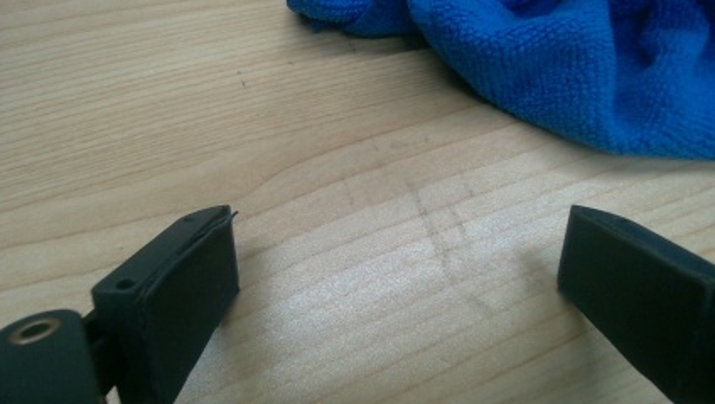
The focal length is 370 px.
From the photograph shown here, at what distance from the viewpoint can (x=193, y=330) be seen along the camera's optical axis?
0.069m

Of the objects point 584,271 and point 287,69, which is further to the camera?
point 287,69

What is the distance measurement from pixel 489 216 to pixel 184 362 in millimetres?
85

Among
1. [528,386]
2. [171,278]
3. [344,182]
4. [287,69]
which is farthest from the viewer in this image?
[287,69]

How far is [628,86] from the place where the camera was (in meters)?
0.124

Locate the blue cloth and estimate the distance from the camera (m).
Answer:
(559,69), 0.109 m

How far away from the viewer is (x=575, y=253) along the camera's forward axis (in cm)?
8.1

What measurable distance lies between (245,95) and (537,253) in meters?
0.107

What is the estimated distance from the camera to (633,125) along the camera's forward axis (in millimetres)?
116

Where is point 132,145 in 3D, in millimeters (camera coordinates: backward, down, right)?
(-120, -19, -74)

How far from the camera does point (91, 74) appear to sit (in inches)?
5.28

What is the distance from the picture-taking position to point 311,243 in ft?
0.343

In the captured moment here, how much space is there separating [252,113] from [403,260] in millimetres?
71

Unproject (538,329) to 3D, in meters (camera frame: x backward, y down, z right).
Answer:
(-0.093, 0.033, 0.046)

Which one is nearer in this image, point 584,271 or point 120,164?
point 584,271

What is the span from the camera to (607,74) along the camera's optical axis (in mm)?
107

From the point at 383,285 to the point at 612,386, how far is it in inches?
2.36

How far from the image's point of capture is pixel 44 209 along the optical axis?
0.110 metres
